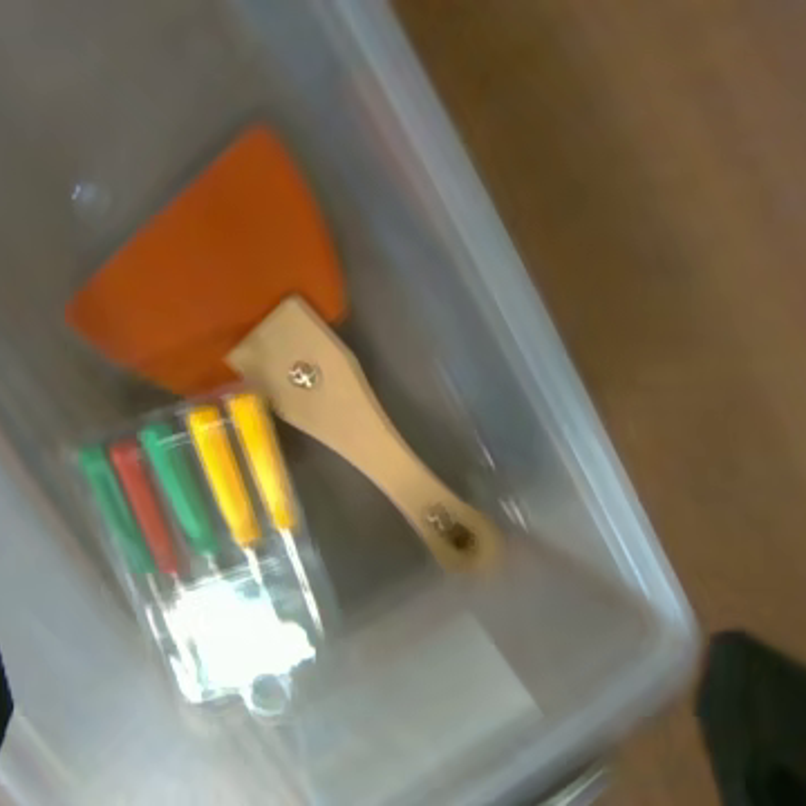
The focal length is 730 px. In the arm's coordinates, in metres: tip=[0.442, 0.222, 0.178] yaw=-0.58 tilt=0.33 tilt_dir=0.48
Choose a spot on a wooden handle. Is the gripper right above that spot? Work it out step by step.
Wooden handle: pixel (294, 359)
Spot straight below the gripper: (270, 434)
Gap right in the picture: about 0.009 m
Gap up in the picture: about 0.026 m
Picture right, in the arm's axes = (cos(yaw), sin(yaw)) = (cos(-0.58), sin(-0.58)) = (0.836, -0.548)
Picture up, in the arm's axes = (-sin(yaw), cos(yaw)) = (0.548, 0.836)
Move = gap right * picture right + gap up * picture up = 0.009 * (0.836, -0.548) + 0.026 * (0.548, 0.836) = (0.022, 0.017) m
New position = tip + move = (0.442, 0.222) + (0.022, 0.017) = (0.464, 0.239) m
Length of the move = sqrt(0.022^2 + 0.017^2) = 0.028 m
Lined up (within 0.02 m)? 0.028 >= 0.02, so no
